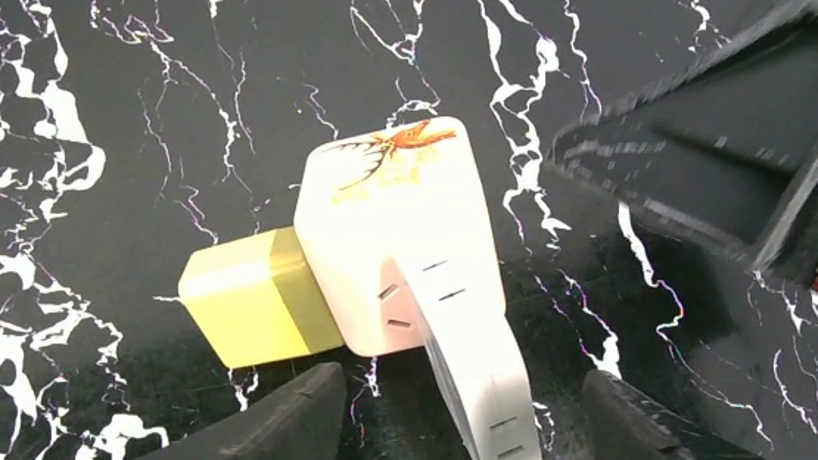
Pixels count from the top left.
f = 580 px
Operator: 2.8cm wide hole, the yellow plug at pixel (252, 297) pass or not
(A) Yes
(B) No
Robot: B
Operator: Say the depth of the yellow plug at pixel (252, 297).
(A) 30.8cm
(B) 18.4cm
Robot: B
